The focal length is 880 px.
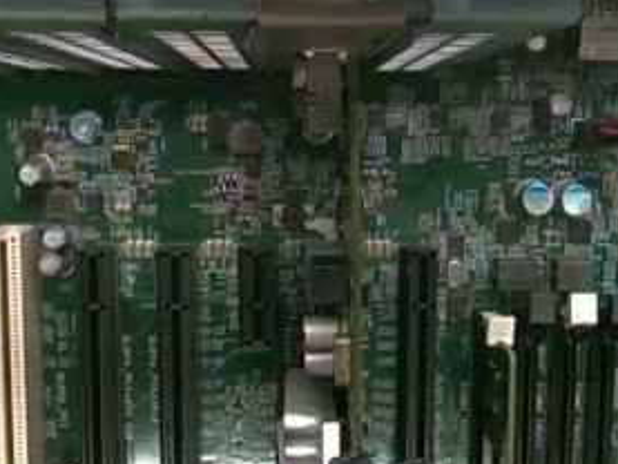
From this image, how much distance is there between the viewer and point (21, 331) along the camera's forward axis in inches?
8.47

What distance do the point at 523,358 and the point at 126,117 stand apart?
0.388ft

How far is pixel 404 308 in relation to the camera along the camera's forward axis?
0.738 feet

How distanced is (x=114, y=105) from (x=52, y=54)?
58 mm

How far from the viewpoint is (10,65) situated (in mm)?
188

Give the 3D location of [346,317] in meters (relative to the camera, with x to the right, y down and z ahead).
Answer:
(0.007, 0.016, 0.160)

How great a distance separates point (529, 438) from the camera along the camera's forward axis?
0.230 m

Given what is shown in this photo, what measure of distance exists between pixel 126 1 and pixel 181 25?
0.010 metres

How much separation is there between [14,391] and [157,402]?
0.117 ft

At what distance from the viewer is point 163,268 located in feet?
0.732

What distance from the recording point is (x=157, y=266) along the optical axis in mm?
223

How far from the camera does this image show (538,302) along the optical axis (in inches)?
8.33

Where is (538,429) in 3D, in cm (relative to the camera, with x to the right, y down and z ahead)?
(6.0, 5.2, 23.0)

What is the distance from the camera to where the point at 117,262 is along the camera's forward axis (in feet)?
0.736

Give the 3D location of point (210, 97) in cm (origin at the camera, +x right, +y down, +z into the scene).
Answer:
(-2.5, -3.4, 22.2)

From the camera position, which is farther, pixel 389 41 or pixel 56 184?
pixel 56 184

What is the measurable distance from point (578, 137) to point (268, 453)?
115 mm

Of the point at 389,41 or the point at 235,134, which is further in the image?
the point at 235,134

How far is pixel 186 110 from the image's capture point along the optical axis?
0.222m

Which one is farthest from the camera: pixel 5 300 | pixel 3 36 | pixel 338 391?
pixel 5 300

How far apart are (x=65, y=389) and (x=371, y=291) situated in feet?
0.272

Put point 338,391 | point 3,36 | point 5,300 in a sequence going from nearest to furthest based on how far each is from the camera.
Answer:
point 3,36 → point 338,391 → point 5,300

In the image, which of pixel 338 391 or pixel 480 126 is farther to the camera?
pixel 480 126
